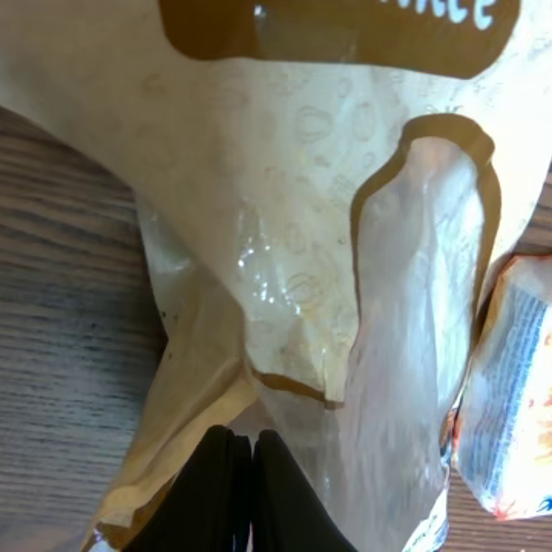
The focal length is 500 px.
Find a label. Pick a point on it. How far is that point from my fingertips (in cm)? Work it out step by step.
Where the fingertips would meet: pixel (235, 454), depth ≈ 9.5 cm
Label: pixel (442, 37), depth ≈ 11.4 cm
Ahead = object depth - fingertip depth = 11.4 - 9.5 = 1.9 cm
Right of the fingertips ≈ 4.7 cm
Down from the fingertips ≈ -8.9 cm
Distance = sqrt(ahead^2 + right^2 + down^2) = sqrt(1.9^2 + 4.7^2 + (-8.9)^2) = 10.2 cm
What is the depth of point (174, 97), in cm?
11.5
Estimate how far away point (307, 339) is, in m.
0.13
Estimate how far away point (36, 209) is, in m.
0.12
